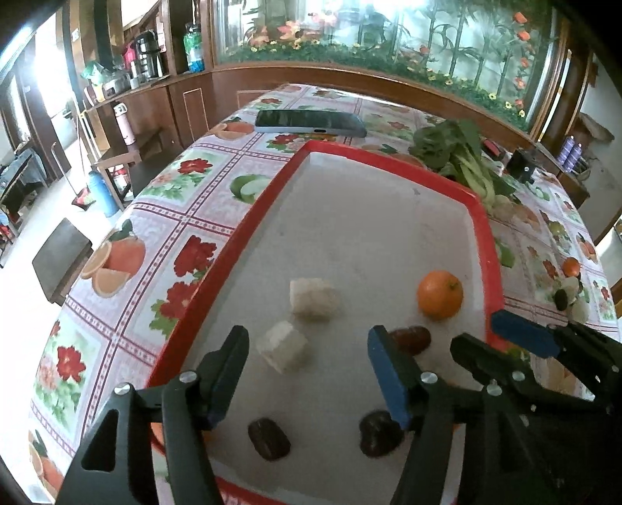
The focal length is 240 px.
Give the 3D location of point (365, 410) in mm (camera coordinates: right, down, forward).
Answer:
(35, 87, 124)

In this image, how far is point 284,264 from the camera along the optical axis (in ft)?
0.58

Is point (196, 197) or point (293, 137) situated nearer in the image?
point (196, 197)

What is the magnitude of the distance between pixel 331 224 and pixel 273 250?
55 mm

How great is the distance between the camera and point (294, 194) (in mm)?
221

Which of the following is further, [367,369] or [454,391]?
[367,369]

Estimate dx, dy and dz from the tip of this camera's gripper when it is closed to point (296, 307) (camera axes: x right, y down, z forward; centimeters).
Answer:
(-0.6, -1.1, 1.1)

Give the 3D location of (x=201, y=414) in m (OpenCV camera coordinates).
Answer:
(-0.034, 0.047, 0.061)

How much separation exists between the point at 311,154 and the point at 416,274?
0.17 m

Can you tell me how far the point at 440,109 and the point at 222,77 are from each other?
3.621ft

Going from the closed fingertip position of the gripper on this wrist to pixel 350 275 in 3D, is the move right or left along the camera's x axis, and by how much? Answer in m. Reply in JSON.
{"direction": "right", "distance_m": 0.032}

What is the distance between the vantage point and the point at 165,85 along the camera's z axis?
2.555ft

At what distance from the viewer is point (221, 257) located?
14.9 cm

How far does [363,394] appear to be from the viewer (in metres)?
0.13

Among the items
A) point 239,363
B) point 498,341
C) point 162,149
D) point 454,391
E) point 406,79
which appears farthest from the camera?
point 162,149

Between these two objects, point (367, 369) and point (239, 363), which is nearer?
point (239, 363)

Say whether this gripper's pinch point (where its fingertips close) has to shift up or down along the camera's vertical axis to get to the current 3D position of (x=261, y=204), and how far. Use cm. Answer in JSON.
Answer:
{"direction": "up", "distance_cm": 8.5}

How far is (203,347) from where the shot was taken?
5.43 inches

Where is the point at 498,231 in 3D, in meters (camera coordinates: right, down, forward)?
(0.232, -0.044, 0.220)

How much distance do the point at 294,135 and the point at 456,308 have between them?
0.958ft

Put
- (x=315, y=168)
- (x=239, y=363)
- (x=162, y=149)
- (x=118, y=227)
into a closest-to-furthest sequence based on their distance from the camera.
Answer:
(x=239, y=363) < (x=118, y=227) < (x=315, y=168) < (x=162, y=149)

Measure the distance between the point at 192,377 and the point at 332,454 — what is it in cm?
9.6

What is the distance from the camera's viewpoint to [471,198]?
20.7 cm

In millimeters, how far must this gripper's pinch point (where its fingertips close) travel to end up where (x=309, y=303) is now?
17

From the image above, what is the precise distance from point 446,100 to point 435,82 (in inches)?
4.14

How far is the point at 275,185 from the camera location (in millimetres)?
195

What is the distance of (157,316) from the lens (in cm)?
14.8
